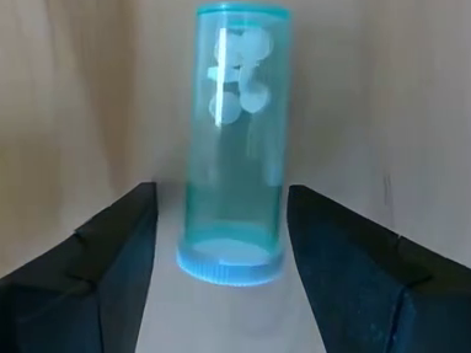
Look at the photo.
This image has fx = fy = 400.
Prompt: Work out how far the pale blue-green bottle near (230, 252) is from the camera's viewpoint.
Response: Approx. 9.7 centimeters.

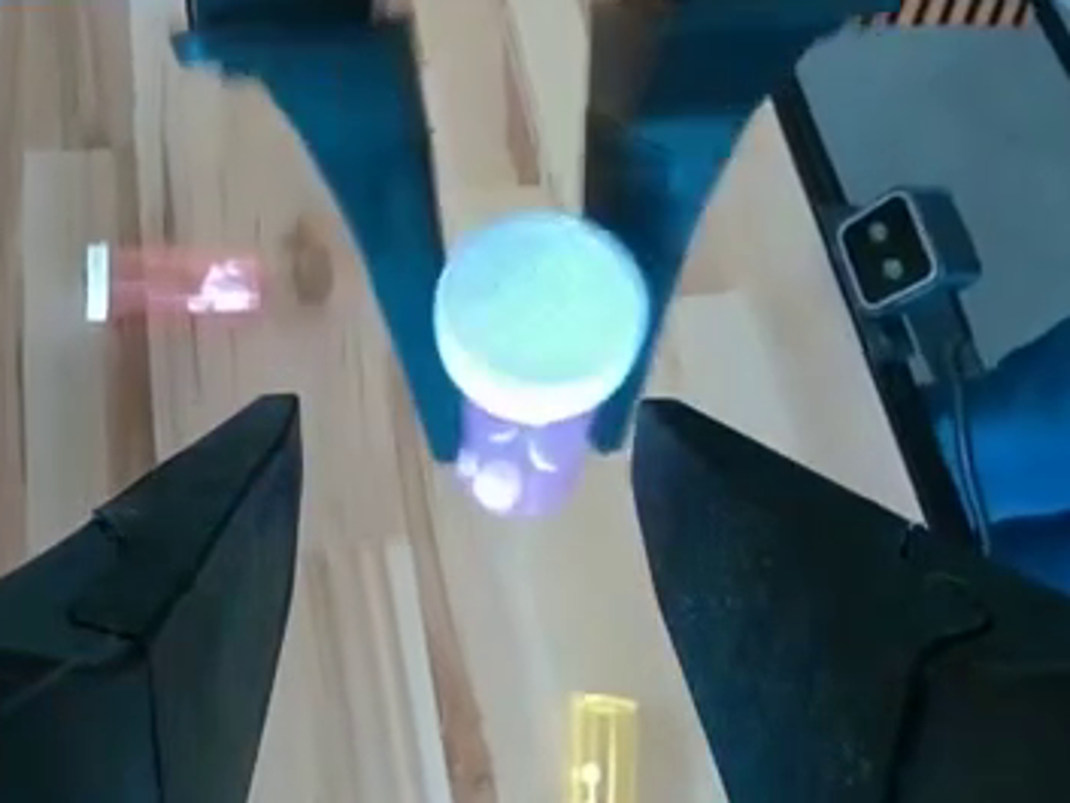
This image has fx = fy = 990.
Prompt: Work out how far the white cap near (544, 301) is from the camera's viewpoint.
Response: Approx. 12.1 centimeters.

